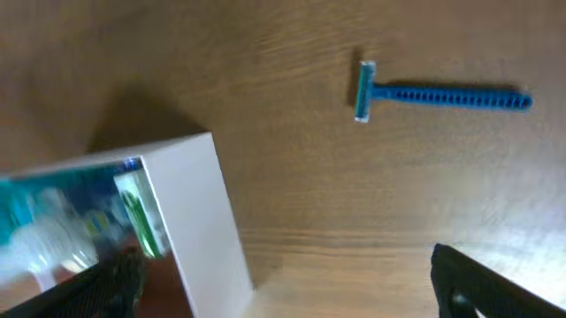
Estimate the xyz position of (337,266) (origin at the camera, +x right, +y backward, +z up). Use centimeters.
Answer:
(5.6, -28.3, -10.7)

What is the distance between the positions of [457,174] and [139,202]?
277 millimetres

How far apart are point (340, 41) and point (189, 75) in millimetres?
145

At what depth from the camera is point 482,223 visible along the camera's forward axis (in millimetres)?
229

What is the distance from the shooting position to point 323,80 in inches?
9.43

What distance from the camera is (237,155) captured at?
28.5 centimetres

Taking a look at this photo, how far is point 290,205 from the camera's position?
0.922 feet

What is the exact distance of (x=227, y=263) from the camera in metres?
0.28

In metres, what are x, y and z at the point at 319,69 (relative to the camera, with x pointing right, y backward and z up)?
(0.033, -0.238, 0.074)

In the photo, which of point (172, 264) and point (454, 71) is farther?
point (172, 264)

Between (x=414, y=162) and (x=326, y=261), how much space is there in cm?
12.8

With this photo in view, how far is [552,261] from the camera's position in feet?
0.72

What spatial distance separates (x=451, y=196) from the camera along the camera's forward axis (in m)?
0.23

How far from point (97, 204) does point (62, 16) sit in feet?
0.70

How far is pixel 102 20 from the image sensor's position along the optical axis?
0.29 meters

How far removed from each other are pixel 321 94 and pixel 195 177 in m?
0.13

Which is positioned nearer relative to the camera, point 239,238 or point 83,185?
point 83,185

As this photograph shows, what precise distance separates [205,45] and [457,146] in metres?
0.23

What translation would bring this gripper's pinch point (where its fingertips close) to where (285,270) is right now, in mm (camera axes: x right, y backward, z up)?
(5, -210, -85)

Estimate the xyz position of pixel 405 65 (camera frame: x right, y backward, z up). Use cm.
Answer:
(9.5, -21.7, 7.0)

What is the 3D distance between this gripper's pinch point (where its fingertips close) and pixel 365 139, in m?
0.17

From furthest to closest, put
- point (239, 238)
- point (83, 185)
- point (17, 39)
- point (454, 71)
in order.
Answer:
point (17, 39) > point (239, 238) > point (83, 185) > point (454, 71)

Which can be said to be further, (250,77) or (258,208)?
(258,208)

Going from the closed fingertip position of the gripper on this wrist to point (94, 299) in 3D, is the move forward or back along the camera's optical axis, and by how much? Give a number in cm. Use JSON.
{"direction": "back", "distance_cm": 2.3}

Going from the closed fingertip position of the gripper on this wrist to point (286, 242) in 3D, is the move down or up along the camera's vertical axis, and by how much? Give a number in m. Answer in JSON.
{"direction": "down", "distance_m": 0.052}

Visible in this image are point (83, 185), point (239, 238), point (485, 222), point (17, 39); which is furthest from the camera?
point (17, 39)

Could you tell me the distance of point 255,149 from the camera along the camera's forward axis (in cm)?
27.7
